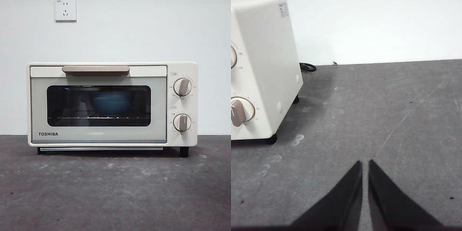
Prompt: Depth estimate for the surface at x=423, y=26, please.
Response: 63.5 cm

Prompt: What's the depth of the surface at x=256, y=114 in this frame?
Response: 31.4 cm

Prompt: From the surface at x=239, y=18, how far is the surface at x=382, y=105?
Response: 29.5 cm

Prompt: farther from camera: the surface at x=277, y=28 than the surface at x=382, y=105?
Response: no

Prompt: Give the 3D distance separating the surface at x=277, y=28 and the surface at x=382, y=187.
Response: 35.2 cm

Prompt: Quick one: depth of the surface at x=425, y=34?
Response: 64.8 cm

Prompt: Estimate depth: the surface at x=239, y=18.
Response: 25.6 cm

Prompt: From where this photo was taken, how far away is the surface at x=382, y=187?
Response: 8.8 cm

